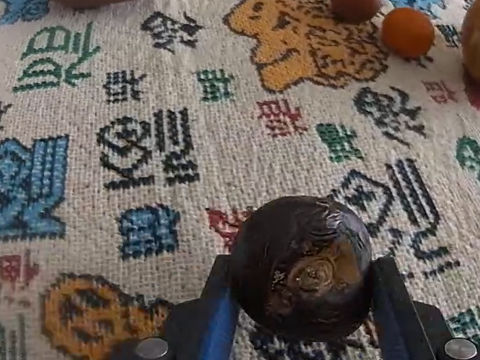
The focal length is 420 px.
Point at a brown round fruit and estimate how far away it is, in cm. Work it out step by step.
Position in the image: (302, 255)
Endpoints: (299, 339), (301, 196)
Apparent size = √((301 − 299)² + (339 − 196)²) = 143 px
True size ≈ 3.7 cm
Distance from the camera = focal length × true size ÷ apparent size = 420 × 3.7 ÷ 143 = 10.9 cm
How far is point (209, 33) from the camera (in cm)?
21.9
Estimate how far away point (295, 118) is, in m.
0.189
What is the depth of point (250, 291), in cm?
9.9
